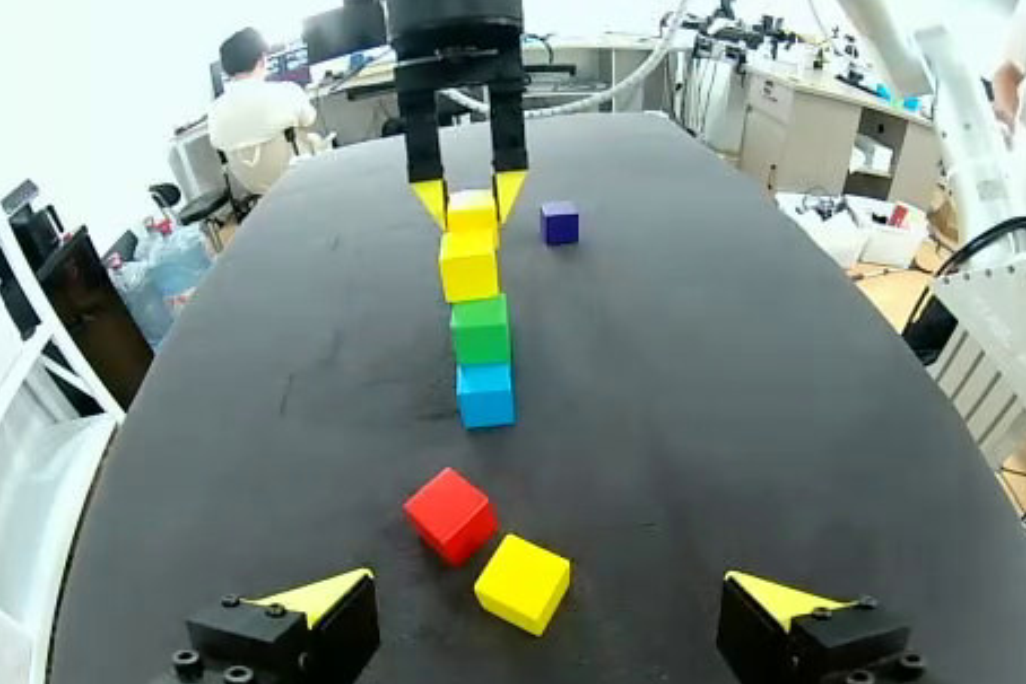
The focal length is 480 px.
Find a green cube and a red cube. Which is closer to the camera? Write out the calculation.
Green cube: pixel (482, 321), depth ≈ 25.6 cm
Red cube: pixel (450, 513), depth ≈ 21.5 cm
Comparison: 21.5 < 25.6
Answer: red cube
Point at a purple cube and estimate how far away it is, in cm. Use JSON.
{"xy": [557, 215], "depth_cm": 39.9}
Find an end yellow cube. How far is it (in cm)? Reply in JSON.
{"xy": [471, 208], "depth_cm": 27.6}
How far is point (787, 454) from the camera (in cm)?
26.0
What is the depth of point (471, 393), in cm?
26.2
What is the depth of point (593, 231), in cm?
43.8
